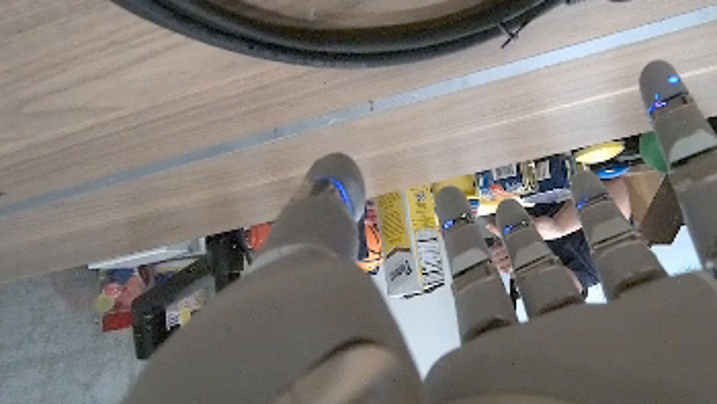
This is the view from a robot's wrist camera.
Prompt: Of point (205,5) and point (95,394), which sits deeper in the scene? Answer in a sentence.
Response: Between point (205,5) and point (95,394), the one lying at greater depth is point (95,394).

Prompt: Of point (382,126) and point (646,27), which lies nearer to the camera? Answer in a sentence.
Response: When point (382,126) and point (646,27) are compared by distance to the camera, the closer is point (646,27).

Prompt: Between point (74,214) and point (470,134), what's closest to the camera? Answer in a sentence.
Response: Checking point (74,214) against point (470,134), the one with less depth is point (470,134).

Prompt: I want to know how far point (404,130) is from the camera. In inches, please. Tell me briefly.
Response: Looking through the camera, point (404,130) is about 13.3 inches away.

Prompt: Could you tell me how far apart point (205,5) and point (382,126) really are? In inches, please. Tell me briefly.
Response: The distance from point (205,5) to point (382,126) is 6.6 inches.

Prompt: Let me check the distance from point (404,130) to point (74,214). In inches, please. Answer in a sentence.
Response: The real-world distance between point (404,130) and point (74,214) is approximately 11.9 inches.

